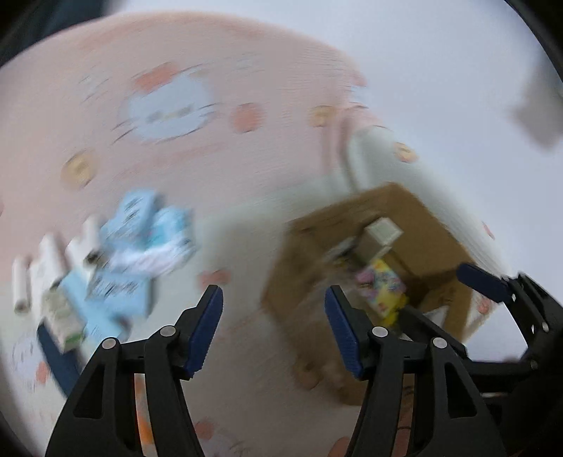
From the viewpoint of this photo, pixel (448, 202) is 34.3 centimetres away.
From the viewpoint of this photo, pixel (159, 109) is 28.7 centimetres away.
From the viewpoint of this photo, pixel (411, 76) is 37.8 centimetres away.
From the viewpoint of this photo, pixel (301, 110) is 47.0 centimetres away.
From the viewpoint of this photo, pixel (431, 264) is 34.9 centimetres away.
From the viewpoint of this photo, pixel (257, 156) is 46.2 centimetres away.
